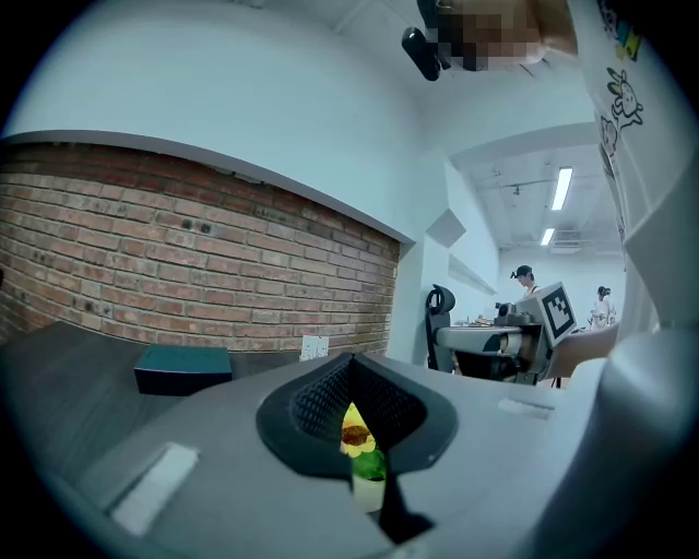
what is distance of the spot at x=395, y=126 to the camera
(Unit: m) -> Somewhere near 0.874 m.
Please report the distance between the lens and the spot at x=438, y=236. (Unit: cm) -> Its depth is about 104.2 cm.
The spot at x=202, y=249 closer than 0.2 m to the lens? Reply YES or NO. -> NO.
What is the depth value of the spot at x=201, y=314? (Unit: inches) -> I'd say 17.6 in.
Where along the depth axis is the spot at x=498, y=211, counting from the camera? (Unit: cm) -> 268.3 cm, roughly.
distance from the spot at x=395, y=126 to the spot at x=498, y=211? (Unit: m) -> ~3.375 m
